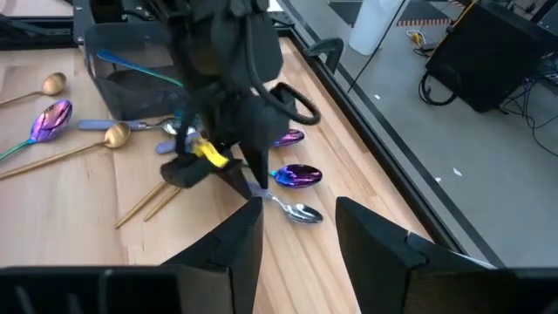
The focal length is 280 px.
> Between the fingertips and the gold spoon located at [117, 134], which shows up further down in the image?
the fingertips
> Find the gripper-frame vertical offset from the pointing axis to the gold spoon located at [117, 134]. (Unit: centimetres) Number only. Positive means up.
-5.1
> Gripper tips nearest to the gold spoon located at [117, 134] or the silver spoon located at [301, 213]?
silver spoon
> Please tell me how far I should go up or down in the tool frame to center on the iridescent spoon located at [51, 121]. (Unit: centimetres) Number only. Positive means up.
-3.0
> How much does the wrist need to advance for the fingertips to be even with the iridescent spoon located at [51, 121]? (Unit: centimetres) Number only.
27.3
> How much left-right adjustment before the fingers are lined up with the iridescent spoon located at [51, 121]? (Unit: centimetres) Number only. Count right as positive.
-31.5
